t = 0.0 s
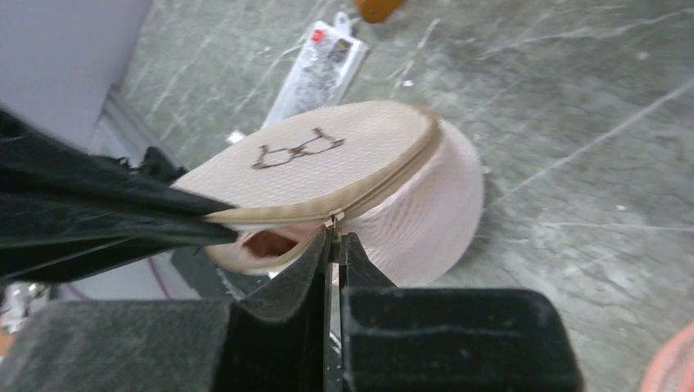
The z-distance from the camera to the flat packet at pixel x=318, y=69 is 39.7cm.
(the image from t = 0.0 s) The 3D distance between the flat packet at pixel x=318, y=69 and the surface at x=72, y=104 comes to 51.4cm.
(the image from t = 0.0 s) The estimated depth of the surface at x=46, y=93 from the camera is 58.7cm.
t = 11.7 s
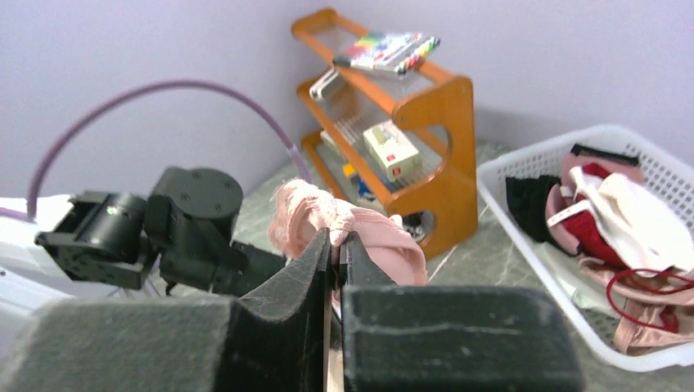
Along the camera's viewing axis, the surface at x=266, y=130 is 87.7cm out.
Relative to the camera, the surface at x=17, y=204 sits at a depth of 31.7cm.
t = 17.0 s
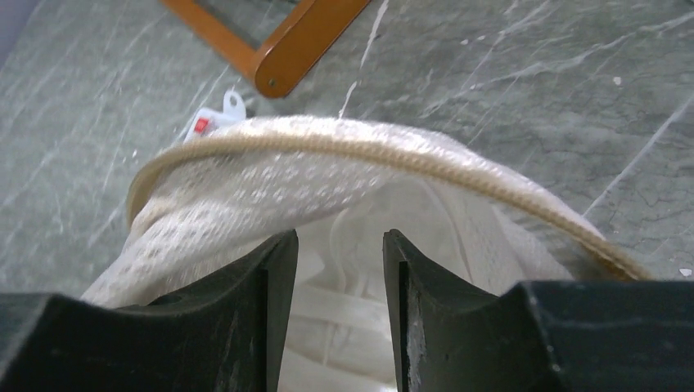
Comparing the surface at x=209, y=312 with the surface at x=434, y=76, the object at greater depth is the surface at x=434, y=76.
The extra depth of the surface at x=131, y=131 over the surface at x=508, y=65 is 11.2cm.
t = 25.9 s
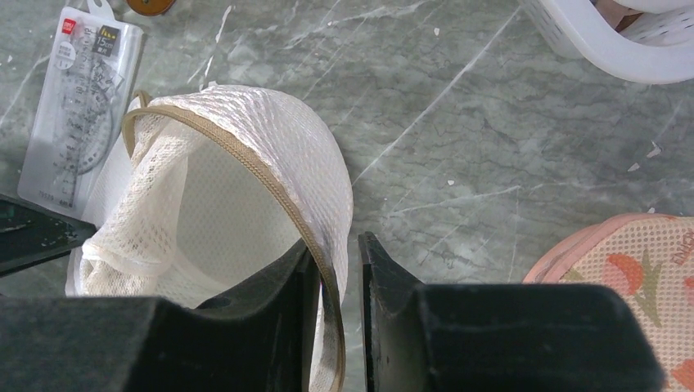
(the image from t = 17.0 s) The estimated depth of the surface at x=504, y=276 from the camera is 18.6cm.
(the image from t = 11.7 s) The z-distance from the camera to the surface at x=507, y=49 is 64.9cm.
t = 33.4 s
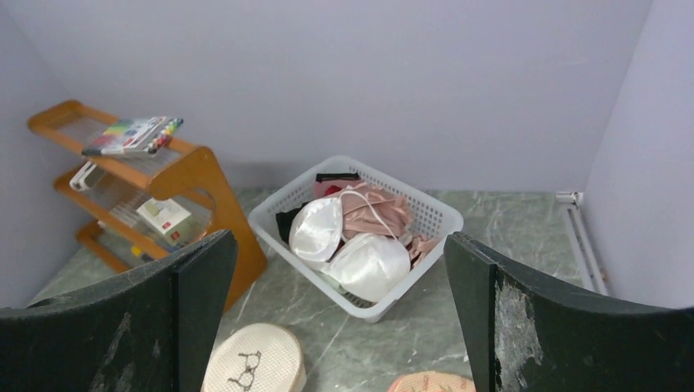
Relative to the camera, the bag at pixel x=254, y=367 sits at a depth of 53.4cm.
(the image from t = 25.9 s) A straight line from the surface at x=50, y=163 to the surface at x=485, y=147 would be 36.8cm long.
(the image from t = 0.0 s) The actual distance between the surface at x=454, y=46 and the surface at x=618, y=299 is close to 24.0cm.
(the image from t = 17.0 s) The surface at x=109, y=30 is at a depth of 39.6cm.
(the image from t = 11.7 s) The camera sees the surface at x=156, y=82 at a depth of 67.1cm.
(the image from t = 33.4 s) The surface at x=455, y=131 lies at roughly 72.8cm from the camera.
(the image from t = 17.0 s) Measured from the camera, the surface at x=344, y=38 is 27.7cm away.
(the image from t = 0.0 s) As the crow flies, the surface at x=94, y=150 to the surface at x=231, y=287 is 45.6cm.
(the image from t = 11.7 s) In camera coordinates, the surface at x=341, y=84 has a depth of 82.9cm.
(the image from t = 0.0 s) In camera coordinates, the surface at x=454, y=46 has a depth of 31.9cm.
